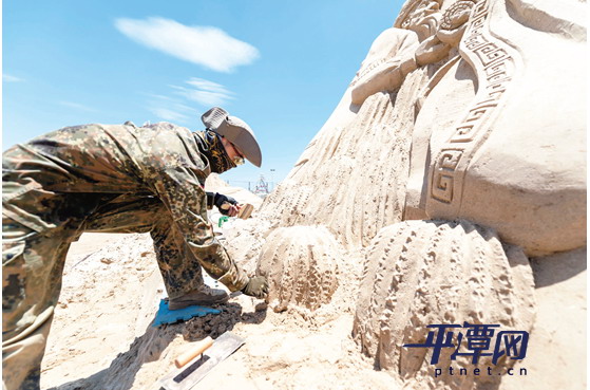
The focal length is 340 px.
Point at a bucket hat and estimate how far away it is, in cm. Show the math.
Location: (233, 132)
Edge pixels: (208, 110), (261, 156)
Size in pixels = √((261 - 208)² + (156 - 110)²) = 70 px
Real size ≈ 28.3 cm
Depth = focal length · real size / size in pixels = 340 · 28.3 / 70 = 137.5 cm
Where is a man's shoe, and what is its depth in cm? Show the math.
Location: (200, 298)
Edge pixels: (168, 303), (227, 294)
Size in pixels = √((227 - 168)² + (303 - 294)²) = 60 px
Real size ≈ 27.1 cm
Depth = focal length · real size / size in pixels = 340 · 27.1 / 60 = 153.6 cm
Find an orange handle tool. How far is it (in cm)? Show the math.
Location: (193, 351)
Edge pixels: (176, 365), (211, 338)
Size in pixels = √((211 - 176)² + (365 - 338)²) = 44 px
Real size ≈ 14.2 cm
Depth = focal length · real size / size in pixels = 340 · 14.2 / 44 = 109.7 cm
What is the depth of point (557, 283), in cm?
92.5
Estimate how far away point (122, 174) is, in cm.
123.9
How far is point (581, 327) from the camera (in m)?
0.853
